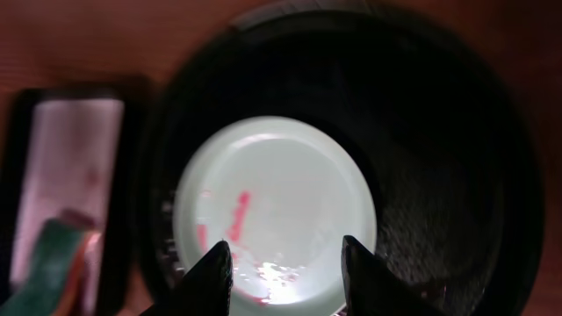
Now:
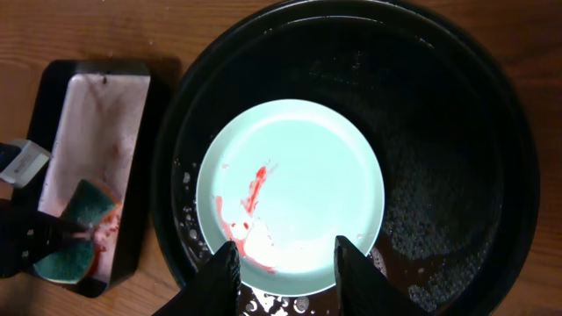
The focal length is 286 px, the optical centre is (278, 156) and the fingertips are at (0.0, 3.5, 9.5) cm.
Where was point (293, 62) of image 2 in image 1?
[268, 77]
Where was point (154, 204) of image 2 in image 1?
[134, 235]
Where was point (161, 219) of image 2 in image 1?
[142, 252]
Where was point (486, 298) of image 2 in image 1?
out of view
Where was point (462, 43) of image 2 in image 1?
[448, 47]
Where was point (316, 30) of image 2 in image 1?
[291, 44]
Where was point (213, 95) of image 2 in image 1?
[188, 115]
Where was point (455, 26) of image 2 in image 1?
[440, 28]
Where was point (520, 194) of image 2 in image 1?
[522, 210]
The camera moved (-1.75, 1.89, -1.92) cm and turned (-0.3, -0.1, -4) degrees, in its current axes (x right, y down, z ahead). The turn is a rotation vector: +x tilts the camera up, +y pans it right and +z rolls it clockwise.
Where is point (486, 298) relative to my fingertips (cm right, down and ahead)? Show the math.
In image 1: out of view, so can't triangulate
Estimated depth ~ 21.5 cm
Right of the camera ~ 15.8 cm
Down from the camera ~ 10.8 cm
From the fingertips = (right, down, depth) - fingertips = (15.8, 10.8, 21.5) - (0.0, 3.5, 9.5) = (15.8, 7.3, 12.0) cm
Would the fingertips close on that exact spot? no
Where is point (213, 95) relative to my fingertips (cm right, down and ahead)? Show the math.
In image 1: (188, 115)
Lens distortion: small
Without the rotation = (188, 115) rotated by (0.3, 0.1, 4) degrees = (192, 107)
Shift in x = 192 - 213 = -21 px
Pixels from centre = 192 - 278 = -86 px
Depth = (focal length * move right - pixels from centre * move ahead) / shift = (286 * (-1.75) - (-86) * (-1.92)) / (-21) = (-500.5 - 165.12) / (-21) = -665.62 / (-21) = 31.7 cm
Right of the camera = (x - centre x) * depth / focal length = (213 - 278) * 31.7 / 286 = -7.2 cm
Down from the camera = (y - centre y) * depth / focal length = (95 - 156) * 31.7 / 286 = -6.8 cm
From the fingertips = (right, down, depth) - fingertips = (-7.2, -6.8, 31.7) - (0.0, 3.5, 9.5) = (-7.2, -10.3, 22.2) cm
Would the fingertips close on that exact spot? no
